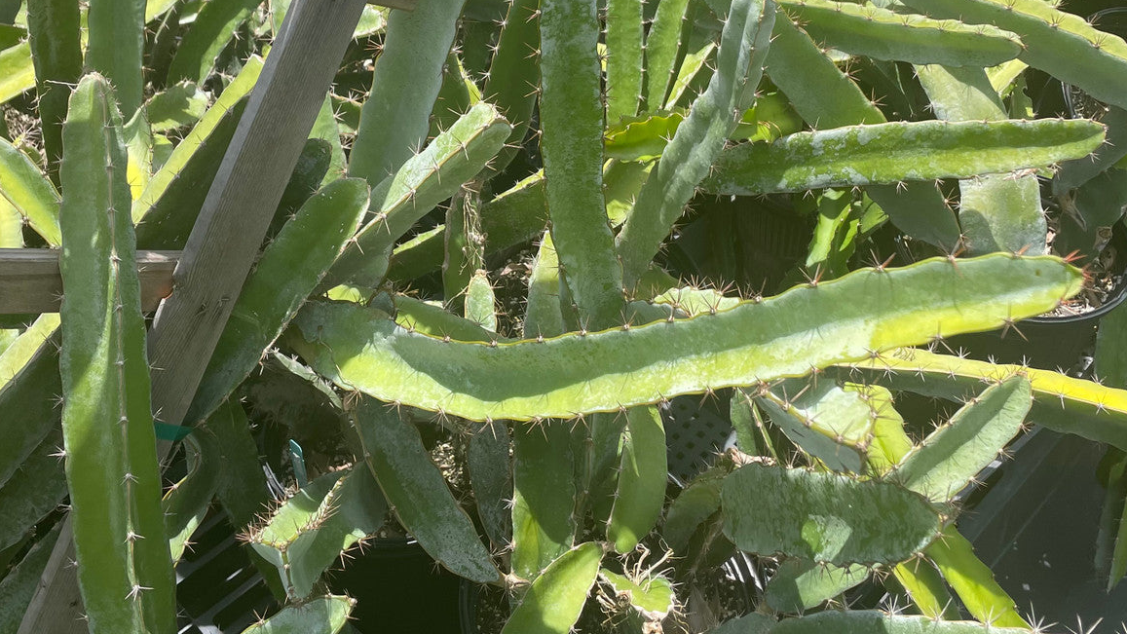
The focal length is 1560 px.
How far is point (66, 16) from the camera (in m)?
1.095
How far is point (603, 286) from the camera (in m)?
1.026
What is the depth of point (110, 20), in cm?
115.9
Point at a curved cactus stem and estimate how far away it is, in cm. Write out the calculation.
Location: (688, 343)
Endpoints: (326, 374), (1080, 280)
Size in the image = √((1080 - 326)² + (374 - 280)²) = 760 px
Real size ≈ 45.0 cm
Distance from the camera = focal length · real size / size in the image = 1560 · 45.0 / 760 = 92.4 cm
